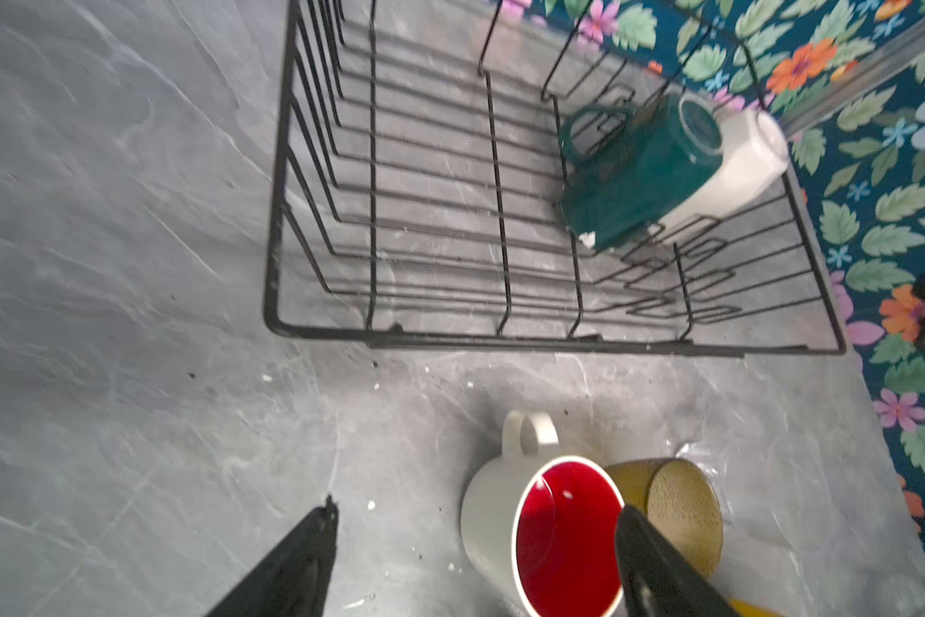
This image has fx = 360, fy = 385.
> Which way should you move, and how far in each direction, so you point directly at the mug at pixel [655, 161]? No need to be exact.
Right 5 inches, then up 3 inches.
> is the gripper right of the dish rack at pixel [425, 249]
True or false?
True.
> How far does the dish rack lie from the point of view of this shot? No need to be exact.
12 inches.
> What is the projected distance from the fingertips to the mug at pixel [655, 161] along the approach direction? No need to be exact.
9 inches.
